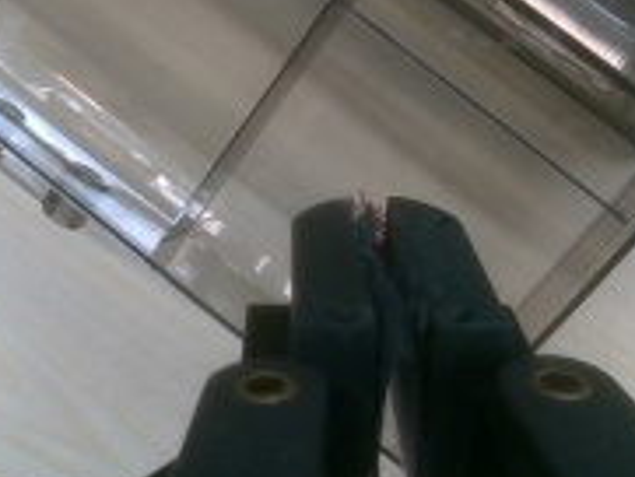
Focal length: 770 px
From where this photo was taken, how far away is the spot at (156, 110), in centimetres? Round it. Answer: 20 cm
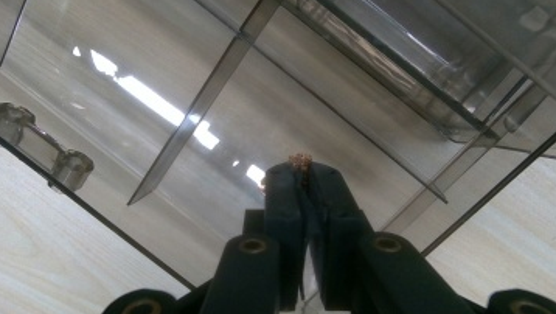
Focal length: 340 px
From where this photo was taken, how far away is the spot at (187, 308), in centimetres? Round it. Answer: 6 cm
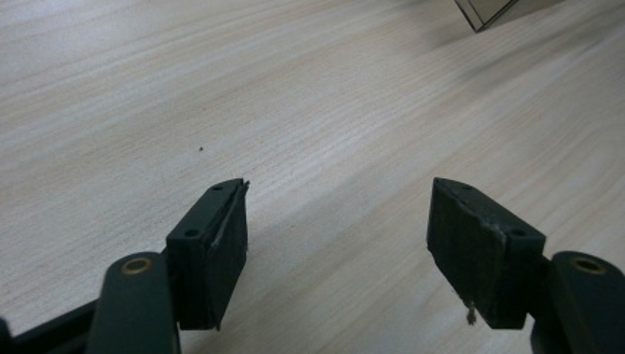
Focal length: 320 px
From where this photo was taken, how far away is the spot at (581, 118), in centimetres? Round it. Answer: 18 cm
